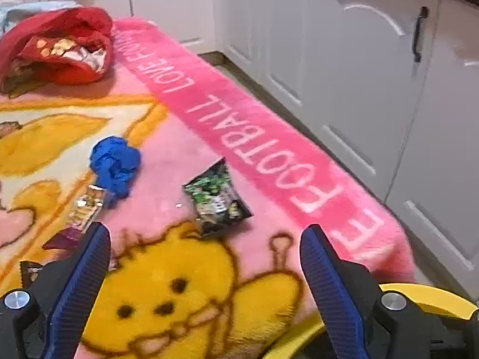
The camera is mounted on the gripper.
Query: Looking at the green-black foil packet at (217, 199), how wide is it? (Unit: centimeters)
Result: about 4.0 centimeters
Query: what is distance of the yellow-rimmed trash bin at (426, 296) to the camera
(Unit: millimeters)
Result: about 265 millimeters
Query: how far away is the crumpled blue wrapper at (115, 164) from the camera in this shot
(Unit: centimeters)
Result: about 34.2 centimeters
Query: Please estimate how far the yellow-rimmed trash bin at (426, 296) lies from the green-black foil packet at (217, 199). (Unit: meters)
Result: about 0.229 meters
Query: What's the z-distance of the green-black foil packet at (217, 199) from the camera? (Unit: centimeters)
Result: about 31.3 centimeters
